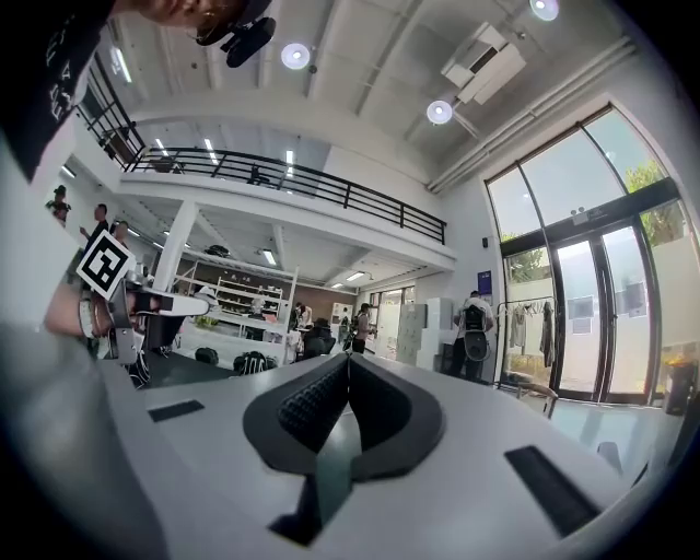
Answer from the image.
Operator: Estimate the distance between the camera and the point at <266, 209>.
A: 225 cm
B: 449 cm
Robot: A
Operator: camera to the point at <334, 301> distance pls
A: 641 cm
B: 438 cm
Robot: A
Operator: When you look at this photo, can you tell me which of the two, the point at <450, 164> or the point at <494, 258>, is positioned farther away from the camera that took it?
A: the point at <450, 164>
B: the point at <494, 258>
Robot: A
